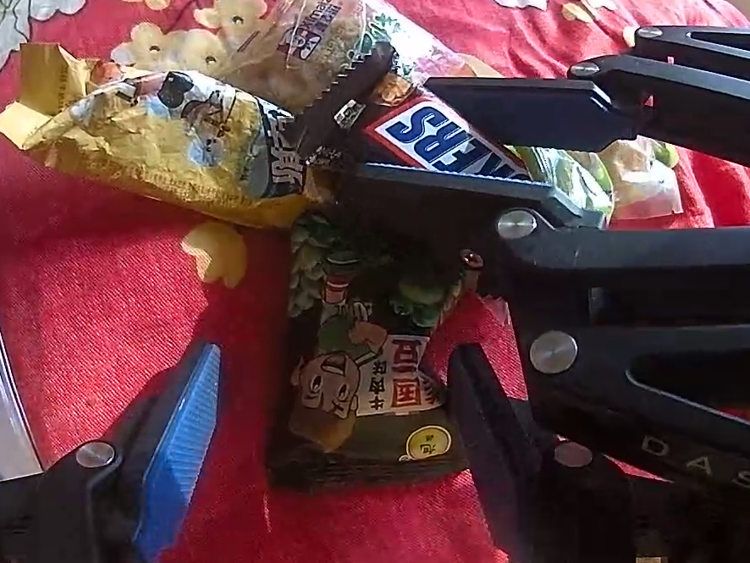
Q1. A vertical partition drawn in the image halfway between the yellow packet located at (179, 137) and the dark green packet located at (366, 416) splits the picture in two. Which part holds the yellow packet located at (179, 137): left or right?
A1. left

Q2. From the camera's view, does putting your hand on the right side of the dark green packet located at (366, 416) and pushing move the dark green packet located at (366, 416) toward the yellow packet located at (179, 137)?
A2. yes

